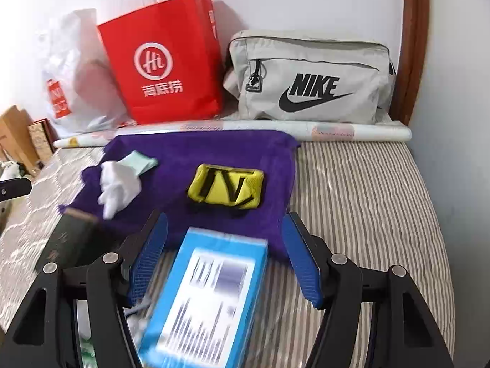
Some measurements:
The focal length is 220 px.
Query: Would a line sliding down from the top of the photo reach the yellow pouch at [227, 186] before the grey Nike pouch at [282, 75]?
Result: no
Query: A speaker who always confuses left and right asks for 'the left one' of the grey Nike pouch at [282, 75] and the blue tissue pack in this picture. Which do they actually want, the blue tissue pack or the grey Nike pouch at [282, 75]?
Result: the grey Nike pouch
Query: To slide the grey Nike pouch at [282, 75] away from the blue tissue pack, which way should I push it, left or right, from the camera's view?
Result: right
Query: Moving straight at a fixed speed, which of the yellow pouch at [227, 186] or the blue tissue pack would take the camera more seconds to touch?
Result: the yellow pouch
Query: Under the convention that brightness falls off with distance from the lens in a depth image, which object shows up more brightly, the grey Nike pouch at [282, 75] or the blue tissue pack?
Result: the blue tissue pack
